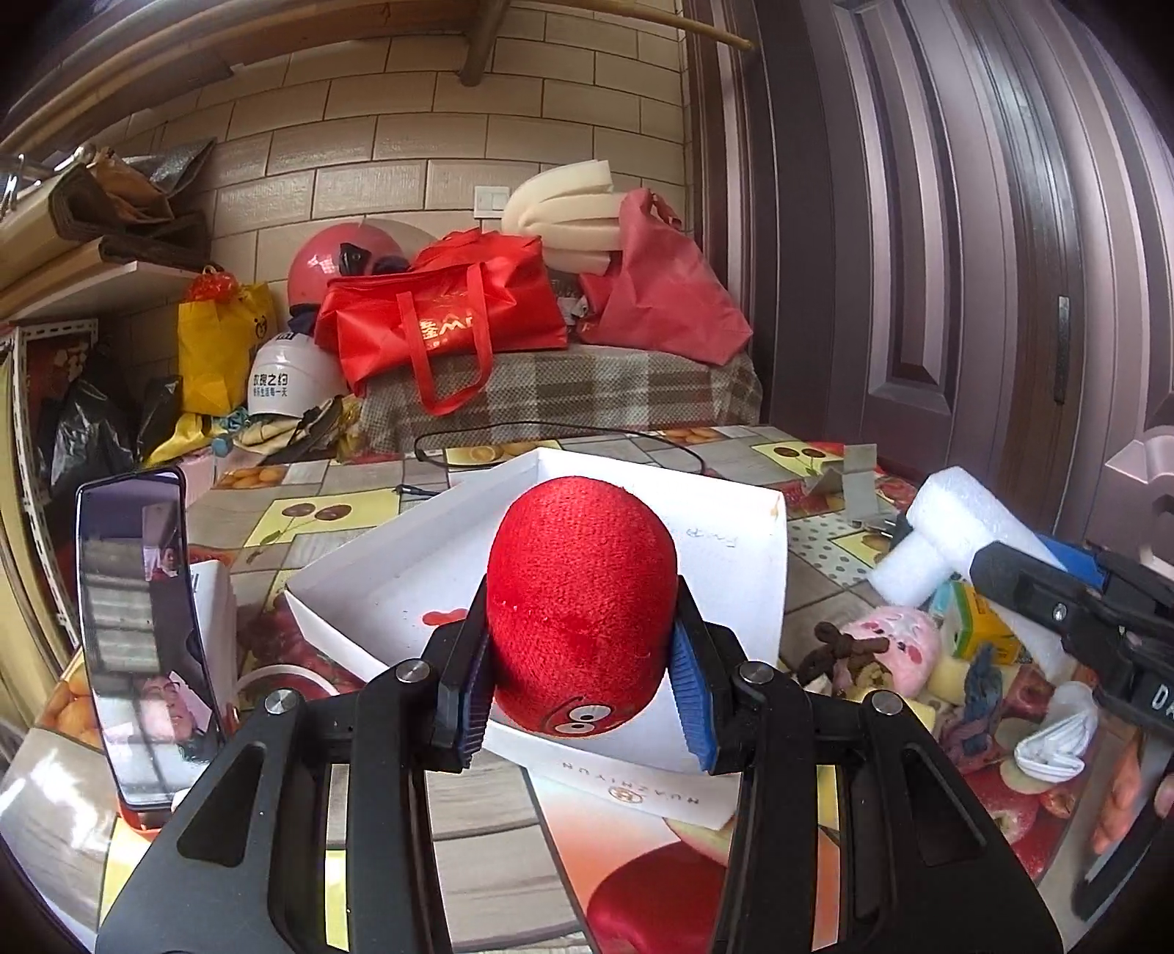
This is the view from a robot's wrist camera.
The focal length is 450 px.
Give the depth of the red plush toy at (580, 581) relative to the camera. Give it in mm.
89 mm
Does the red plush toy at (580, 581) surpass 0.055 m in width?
Nope
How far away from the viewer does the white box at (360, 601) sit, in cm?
26.1 cm
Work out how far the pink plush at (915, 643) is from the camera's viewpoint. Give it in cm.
18.0 cm
